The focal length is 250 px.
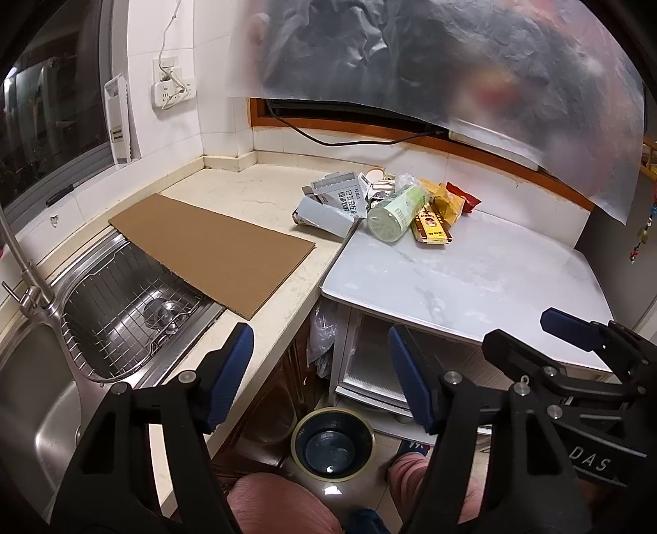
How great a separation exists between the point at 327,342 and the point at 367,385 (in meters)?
0.197

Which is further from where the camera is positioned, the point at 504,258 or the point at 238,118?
the point at 238,118

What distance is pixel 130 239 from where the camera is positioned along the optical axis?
413mm

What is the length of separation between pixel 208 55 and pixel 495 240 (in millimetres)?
868

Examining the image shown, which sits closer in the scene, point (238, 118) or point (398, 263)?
point (398, 263)

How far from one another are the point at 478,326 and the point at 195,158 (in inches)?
33.01

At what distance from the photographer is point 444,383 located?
69 millimetres

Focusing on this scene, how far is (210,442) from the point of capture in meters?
0.174

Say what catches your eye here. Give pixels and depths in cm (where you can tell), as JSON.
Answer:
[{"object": "green cylindrical can", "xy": [396, 216], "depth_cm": 36.7}, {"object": "white tabletop", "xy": [472, 279], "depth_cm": 35.3}, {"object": "sink", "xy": [37, 411]}, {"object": "grey carton", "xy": [325, 216], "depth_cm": 38.5}, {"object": "red-yellow box", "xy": [431, 226], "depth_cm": 41.1}]

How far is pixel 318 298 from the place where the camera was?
377mm

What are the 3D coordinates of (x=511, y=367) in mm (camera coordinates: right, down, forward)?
(85, 49, 84)

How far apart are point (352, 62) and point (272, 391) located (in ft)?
2.106

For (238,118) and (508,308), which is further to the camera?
(238,118)

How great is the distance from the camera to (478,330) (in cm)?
28.1

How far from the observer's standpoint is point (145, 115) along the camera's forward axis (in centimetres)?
46.4

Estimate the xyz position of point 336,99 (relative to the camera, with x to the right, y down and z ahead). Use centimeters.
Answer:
(2.9, -34.4, 46.8)

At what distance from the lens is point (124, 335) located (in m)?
0.357

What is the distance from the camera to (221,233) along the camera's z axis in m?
0.424
